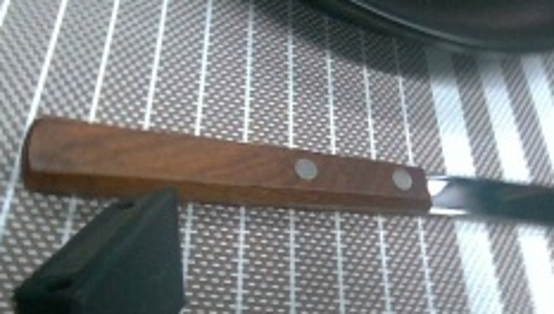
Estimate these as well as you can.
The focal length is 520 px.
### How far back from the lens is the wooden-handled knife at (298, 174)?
Depth: 12.8cm.

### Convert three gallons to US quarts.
12 quarts

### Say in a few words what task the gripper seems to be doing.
Reaching for a wooden-handled utensil

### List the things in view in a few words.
Wooden-handled utensil, striped woven mat, dark rounded object, black gripper finger

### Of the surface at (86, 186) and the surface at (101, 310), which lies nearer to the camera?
The surface at (101, 310) is nearer the lens.

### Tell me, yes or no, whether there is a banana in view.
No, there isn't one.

